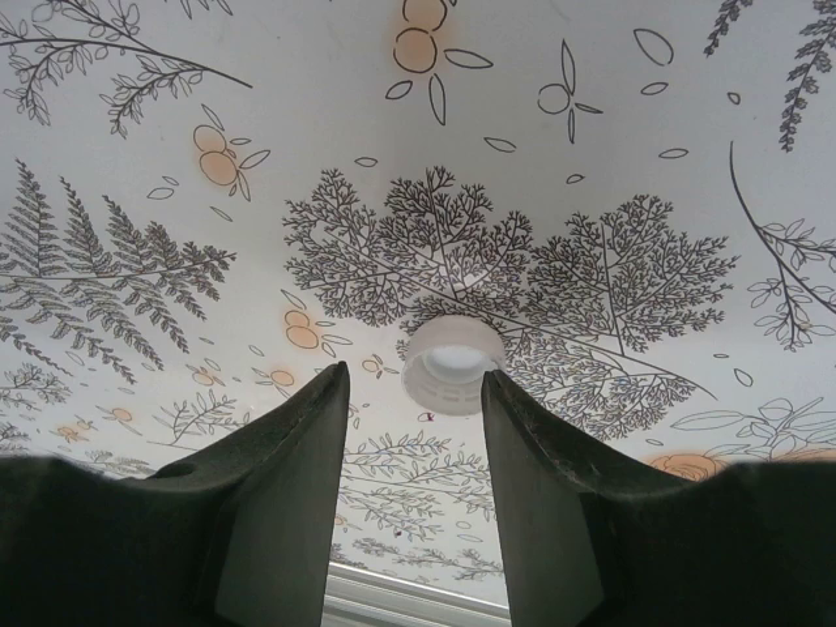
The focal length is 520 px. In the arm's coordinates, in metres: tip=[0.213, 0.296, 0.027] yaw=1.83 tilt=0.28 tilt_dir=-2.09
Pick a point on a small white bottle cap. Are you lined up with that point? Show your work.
Small white bottle cap: pixel (453, 349)
Spot straight below the gripper: (420, 358)
Gap right in the picture ≈ 0.009 m
Gap up in the picture ≈ 0.000 m
Picture right, in the arm's axes = (cos(yaw), sin(yaw)) = (cos(1.83), sin(1.83)) = (-0.256, 0.967)
Picture up, in the arm's axes = (-sin(yaw), cos(yaw)) = (-0.967, -0.256)
Move = gap right × picture right + gap up × picture up = 0.009 × (-0.256, 0.967) + 0.000 × (-0.967, -0.256) = (-0.002, 0.009) m
Goal = tip + move = (0.213, 0.296) + (-0.002, 0.009) = (0.211, 0.305) m
Distance to move = √((-0.002)² + 0.009²) = 0.009 m
Lined up (within 0.02 m)? 0.009 < 0.02, so yes
